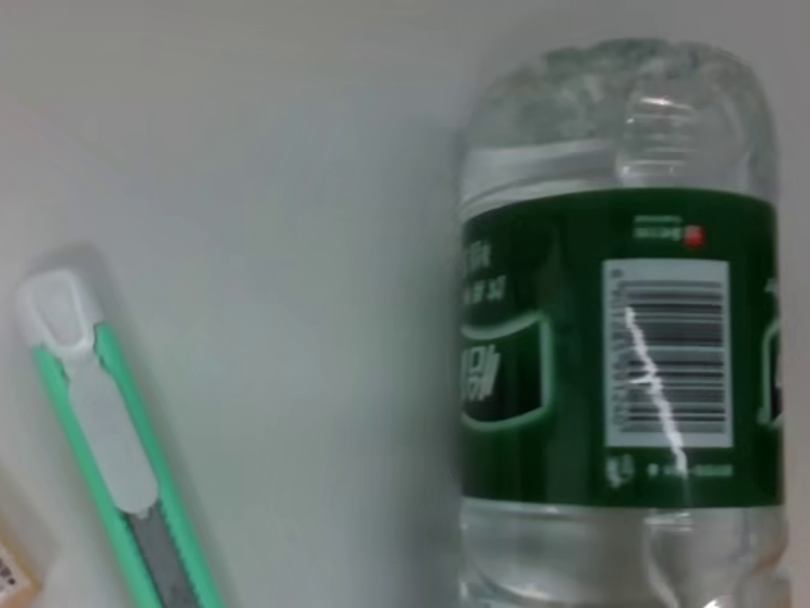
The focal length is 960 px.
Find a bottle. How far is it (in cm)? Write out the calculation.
Position in the image: (624, 534)
Endpoints: (462, 402), (780, 398)
Size in pixels = sqrt((780 - 462)^2 + (402 - 398)^2) = 318 px
Real size ≈ 5.6 cm
Depth = focal length * real size / size in pixels = 960 * 5.6 / 318 = 16.9 cm
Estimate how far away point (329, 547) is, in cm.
20.0
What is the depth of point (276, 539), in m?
0.197
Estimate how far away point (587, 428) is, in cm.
16.5
